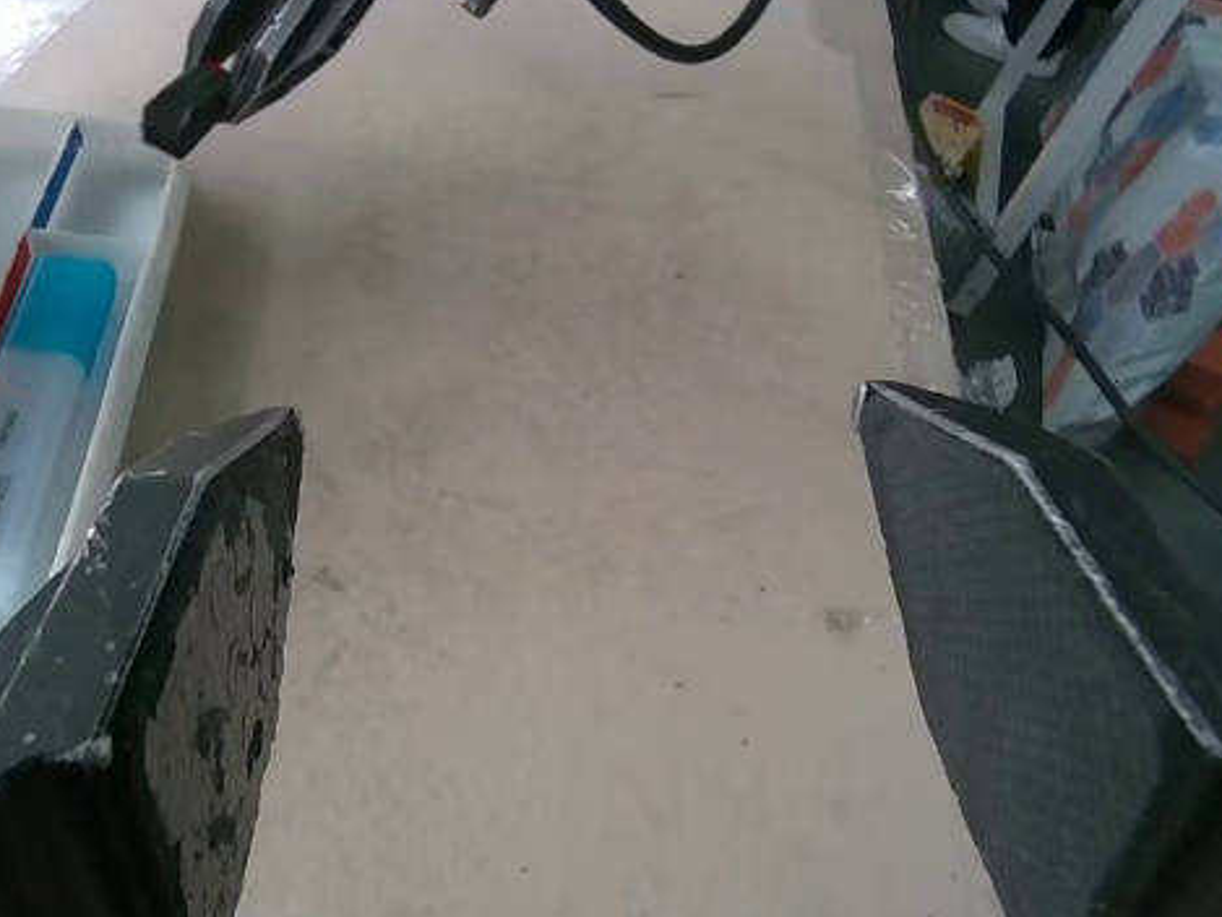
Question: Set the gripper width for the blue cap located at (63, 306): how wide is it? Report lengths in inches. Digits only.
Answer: 1

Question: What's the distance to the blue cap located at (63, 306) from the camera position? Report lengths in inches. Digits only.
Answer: 11

